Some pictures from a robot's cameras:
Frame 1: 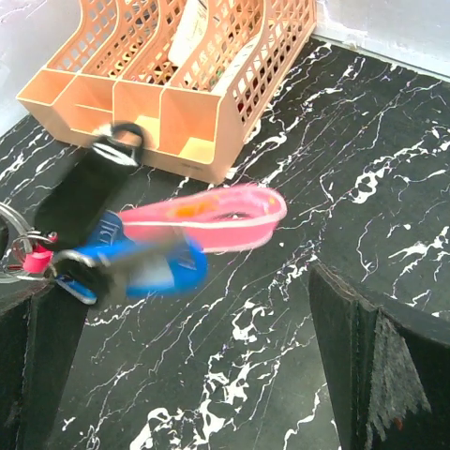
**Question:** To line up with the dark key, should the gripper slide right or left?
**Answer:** left

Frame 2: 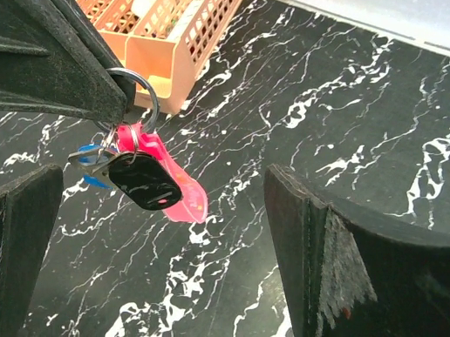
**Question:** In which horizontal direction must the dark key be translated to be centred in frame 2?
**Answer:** right

